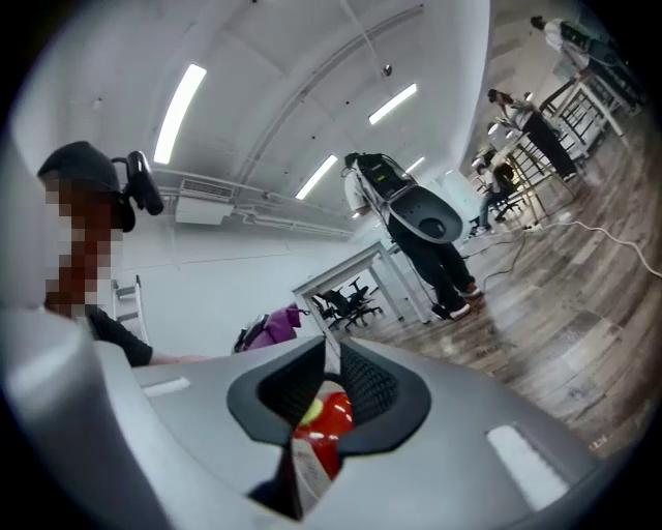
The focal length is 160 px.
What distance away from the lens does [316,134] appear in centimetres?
274.2

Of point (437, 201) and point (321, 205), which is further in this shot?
point (321, 205)

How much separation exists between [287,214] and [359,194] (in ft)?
11.45

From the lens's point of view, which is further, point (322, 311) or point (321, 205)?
point (321, 205)

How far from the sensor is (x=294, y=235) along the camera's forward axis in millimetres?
4372

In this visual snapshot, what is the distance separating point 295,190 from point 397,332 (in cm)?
400.5

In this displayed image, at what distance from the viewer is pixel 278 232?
397.7 centimetres

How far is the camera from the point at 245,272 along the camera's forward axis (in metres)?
2.70

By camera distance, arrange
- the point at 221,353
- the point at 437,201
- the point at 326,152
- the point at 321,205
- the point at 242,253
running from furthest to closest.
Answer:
1. the point at 321,205
2. the point at 326,152
3. the point at 242,253
4. the point at 221,353
5. the point at 437,201

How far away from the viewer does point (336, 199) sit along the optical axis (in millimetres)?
4898

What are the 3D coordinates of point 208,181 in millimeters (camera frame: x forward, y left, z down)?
(1976, 2040, -1291)

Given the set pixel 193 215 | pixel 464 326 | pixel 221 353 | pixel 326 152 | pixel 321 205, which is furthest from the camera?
pixel 321 205

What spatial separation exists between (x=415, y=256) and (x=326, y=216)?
4.65 meters

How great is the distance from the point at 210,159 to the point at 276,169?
1422 mm

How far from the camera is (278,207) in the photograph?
12.575ft

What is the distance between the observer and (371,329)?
1.72m

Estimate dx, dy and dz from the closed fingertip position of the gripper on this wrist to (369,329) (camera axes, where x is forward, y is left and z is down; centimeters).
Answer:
(167.6, -44.2, 78.1)

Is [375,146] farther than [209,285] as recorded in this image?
Yes

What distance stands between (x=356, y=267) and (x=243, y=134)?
107.73 inches

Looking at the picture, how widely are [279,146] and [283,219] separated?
1602mm

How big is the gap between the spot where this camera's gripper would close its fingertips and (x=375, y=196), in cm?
96.4

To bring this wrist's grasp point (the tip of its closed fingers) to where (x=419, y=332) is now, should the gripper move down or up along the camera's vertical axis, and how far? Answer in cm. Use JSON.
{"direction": "down", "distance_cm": 45.6}

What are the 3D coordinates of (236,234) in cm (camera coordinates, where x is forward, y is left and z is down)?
(296.3, 205.6, -56.0)

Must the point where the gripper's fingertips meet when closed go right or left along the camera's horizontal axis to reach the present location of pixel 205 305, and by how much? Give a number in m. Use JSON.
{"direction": "left", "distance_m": 1.893}

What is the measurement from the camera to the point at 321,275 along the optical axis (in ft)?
3.58

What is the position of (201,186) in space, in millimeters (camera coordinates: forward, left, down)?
(1849, 2049, -1146)

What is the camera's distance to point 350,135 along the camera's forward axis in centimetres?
314.4
